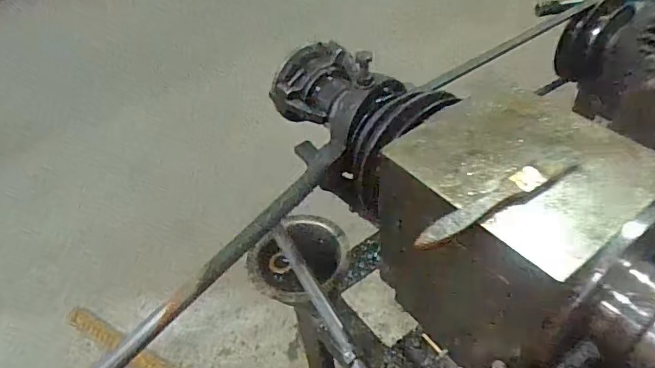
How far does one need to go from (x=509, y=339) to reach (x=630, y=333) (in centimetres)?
9.6

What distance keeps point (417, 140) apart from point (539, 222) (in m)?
0.120

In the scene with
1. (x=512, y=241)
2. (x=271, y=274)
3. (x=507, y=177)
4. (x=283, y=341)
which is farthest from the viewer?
(x=283, y=341)

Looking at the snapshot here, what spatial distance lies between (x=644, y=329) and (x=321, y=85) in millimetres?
408

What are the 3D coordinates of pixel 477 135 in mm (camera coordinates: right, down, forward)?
(127, -41, 414)

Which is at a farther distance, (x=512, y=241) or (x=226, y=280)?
(x=226, y=280)

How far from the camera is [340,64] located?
23.48 inches

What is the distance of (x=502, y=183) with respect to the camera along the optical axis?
366 mm

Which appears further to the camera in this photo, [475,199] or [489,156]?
[489,156]

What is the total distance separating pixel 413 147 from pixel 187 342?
125.6 centimetres

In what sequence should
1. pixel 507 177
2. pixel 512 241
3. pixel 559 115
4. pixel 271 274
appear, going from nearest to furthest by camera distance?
pixel 512 241
pixel 507 177
pixel 559 115
pixel 271 274

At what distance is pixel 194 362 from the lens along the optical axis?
1435 mm

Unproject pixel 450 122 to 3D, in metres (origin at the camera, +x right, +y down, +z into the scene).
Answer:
(0.107, -0.053, 0.427)

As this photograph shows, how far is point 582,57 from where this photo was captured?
662mm

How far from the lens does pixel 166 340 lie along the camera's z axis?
1445 millimetres

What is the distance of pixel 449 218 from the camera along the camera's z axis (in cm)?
34.7

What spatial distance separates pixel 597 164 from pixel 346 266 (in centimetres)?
34.7

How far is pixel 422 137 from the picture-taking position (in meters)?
0.418

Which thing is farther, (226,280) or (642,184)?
(226,280)

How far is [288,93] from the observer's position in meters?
0.577

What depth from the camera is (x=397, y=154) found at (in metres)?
0.403

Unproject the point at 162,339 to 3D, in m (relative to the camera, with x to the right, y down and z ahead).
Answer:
(-0.486, 0.459, 1.446)

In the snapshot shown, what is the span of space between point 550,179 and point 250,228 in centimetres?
27.4
